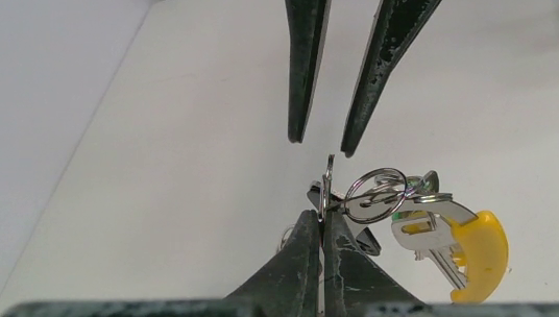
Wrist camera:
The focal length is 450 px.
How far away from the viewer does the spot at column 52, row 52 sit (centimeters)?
approx. 72.5 cm
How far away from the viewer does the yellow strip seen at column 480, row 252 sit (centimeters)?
approx. 16.6 cm
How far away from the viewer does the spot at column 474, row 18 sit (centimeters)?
approx. 49.1 cm
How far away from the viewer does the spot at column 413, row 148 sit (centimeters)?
approx. 43.7 cm
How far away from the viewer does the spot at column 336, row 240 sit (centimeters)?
approx. 11.3 cm
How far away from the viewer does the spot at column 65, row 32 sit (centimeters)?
approx. 74.5 cm
